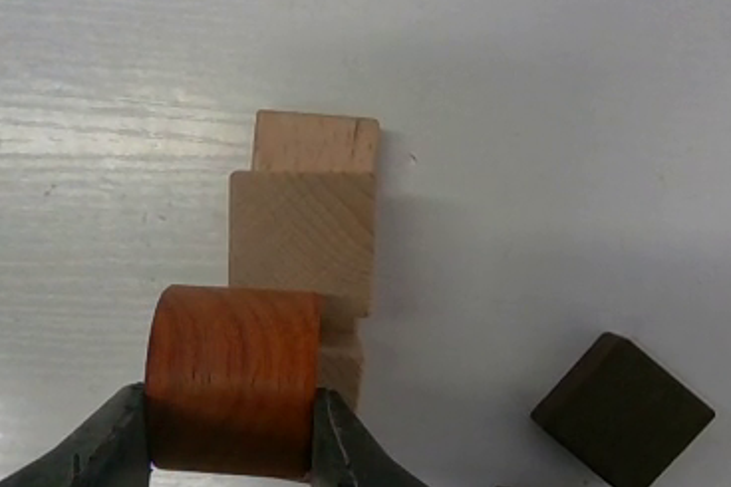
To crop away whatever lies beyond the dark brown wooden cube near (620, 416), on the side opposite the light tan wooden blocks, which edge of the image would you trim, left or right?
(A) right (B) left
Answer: (A)
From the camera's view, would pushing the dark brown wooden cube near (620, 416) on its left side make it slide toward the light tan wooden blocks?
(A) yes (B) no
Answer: (B)
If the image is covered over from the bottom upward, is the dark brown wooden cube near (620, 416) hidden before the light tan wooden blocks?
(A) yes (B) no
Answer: (A)
